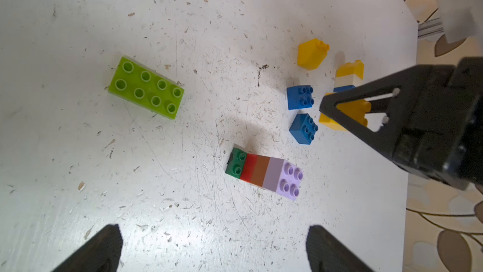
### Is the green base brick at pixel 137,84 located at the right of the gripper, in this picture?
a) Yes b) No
b

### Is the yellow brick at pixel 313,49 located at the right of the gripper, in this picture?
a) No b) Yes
b

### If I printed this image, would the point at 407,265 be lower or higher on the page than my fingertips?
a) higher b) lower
b

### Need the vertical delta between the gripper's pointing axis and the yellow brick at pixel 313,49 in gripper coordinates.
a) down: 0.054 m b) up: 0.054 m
b

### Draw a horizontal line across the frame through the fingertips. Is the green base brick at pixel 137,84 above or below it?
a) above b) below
a

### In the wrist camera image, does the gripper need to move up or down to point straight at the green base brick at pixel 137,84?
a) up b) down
a

